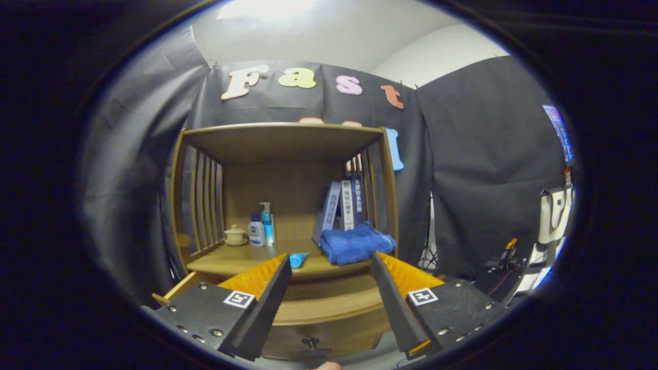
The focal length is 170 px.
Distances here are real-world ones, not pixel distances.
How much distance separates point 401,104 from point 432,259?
1472 mm

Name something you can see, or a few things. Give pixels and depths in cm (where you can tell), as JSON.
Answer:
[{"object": "folded blue towel", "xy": [356, 244], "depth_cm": 37.0}, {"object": "small cup", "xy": [236, 234], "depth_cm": 51.7}, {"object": "bag", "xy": [555, 216]}, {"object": "blue pump bottle", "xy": [266, 222], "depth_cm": 57.5}, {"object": "dark knob", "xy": [310, 341]}]

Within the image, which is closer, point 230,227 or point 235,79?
point 230,227

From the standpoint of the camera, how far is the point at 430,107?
110.5 centimetres

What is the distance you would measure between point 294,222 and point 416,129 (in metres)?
1.124

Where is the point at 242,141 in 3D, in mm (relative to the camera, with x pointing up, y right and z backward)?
(169, -263, -418)

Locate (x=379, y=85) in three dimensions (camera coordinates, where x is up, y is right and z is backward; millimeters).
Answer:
(1009, 375, -1080)

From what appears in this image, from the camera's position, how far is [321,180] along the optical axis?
72.7cm

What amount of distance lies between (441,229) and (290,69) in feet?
5.485

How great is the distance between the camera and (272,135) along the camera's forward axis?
418 millimetres

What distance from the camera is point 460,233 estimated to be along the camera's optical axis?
0.881 metres

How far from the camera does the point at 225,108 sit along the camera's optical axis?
0.688 meters

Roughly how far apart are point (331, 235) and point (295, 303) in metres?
0.242

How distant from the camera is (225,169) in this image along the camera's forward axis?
61.6cm

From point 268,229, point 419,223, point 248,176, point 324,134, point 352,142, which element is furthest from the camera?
point 419,223

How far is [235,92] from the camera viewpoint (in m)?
0.707

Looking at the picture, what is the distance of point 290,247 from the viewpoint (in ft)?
1.755

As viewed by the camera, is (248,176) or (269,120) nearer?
(248,176)
